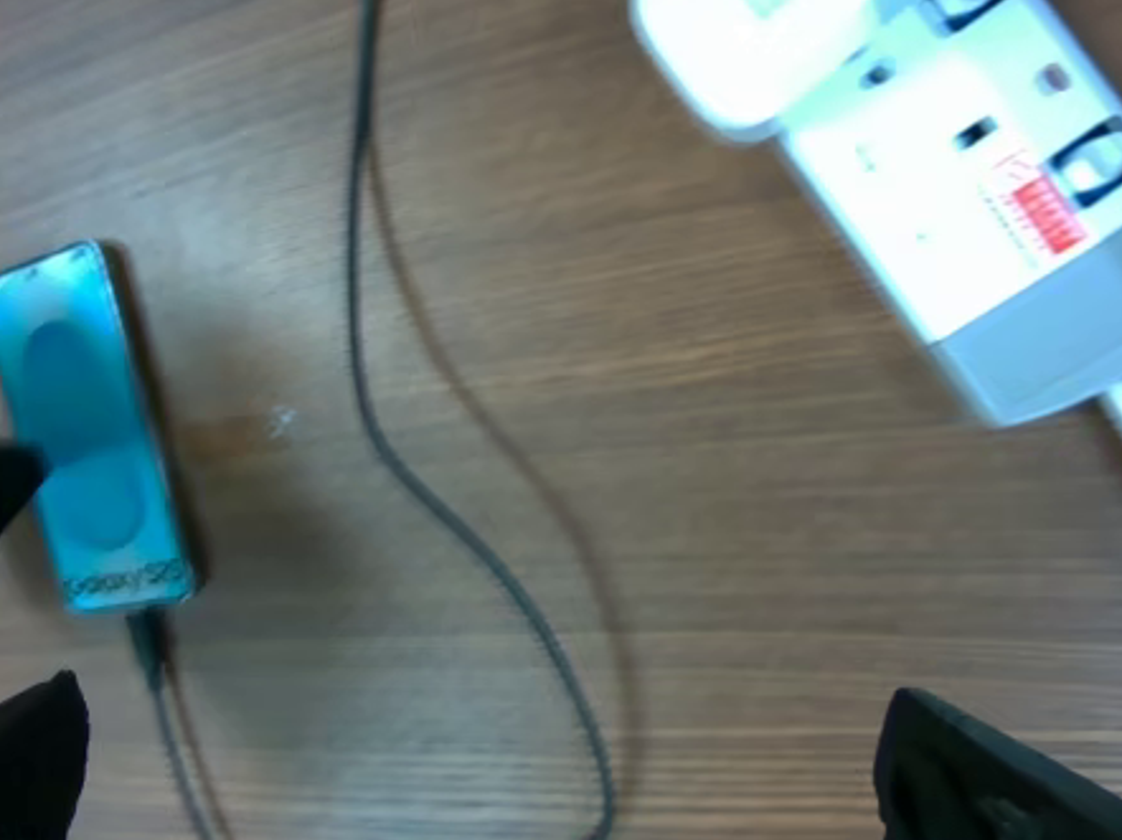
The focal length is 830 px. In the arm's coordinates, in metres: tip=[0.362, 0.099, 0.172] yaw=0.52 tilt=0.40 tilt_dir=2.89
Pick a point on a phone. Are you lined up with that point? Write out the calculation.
Phone: pixel (52, 310)
Going straight down, the gripper lands at: (647, 451)
Gap right in the picture ~ -0.232 m
Gap up in the picture ~ 0.043 m
Picture right, in the arm's axes = (cos(yaw), sin(yaw)) = (cos(0.52), sin(0.52)) = (0.868, 0.497)
Picture up, in the arm's axes = (-sin(yaw), cos(yaw)) = (-0.497, 0.868)
Move = gap right * picture right + gap up * picture up = -0.232 * (0.868, 0.497) + 0.043 * (-0.497, 0.868) = (-0.223, -0.078) m
Goal = tip + move = (0.362, 0.099) + (-0.223, -0.078) = (0.139, 0.021) m
Length of the move = sqrt((-0.223)**2 + (-0.078)**2) = 0.236 m
Lined up (within 0.02 m)? 0.236 >= 0.02, so no
